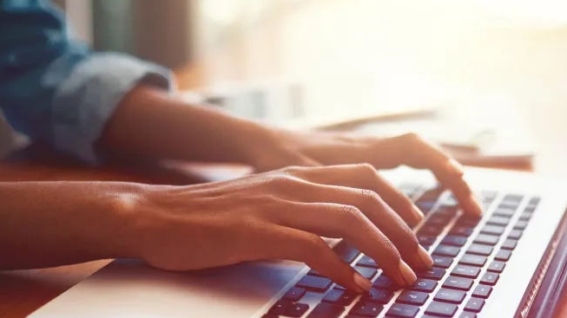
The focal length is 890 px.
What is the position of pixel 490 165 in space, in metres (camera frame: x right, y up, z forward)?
(0.22, -0.01, 0.93)

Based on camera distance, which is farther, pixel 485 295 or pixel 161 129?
pixel 161 129

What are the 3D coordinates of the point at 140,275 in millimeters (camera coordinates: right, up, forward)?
(-96, -79, 608)

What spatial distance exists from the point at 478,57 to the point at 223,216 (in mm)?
966

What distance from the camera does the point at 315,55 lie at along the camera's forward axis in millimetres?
1505

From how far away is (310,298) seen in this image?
1.85 ft

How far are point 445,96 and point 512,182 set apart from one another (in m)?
0.35

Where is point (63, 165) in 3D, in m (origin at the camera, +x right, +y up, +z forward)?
(-0.22, -0.01, 0.93)

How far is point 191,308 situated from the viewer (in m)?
0.55

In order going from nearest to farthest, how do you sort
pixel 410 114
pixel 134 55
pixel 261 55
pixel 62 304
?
pixel 62 304
pixel 410 114
pixel 261 55
pixel 134 55

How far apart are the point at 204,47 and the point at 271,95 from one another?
1.62 metres

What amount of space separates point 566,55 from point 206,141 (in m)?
0.81

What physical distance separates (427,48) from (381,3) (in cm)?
54

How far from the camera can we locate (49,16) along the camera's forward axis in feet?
3.44

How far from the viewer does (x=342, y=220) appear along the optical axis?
589 millimetres

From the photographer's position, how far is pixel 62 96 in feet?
3.14

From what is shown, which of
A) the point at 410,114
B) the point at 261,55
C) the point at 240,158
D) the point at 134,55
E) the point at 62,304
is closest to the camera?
the point at 62,304

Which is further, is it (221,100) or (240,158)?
(221,100)

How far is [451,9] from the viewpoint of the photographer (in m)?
2.11

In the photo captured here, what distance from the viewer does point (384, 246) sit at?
58 centimetres

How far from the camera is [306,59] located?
1467 millimetres

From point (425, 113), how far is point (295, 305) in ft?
1.87

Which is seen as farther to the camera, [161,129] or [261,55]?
[261,55]
